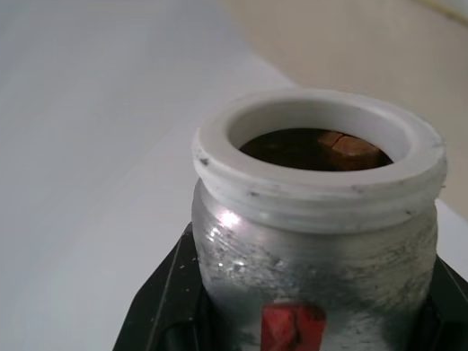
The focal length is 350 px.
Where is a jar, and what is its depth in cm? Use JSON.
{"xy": [338, 241], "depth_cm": 5.4}
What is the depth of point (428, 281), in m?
0.06
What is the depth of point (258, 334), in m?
0.06
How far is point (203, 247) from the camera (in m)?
0.06
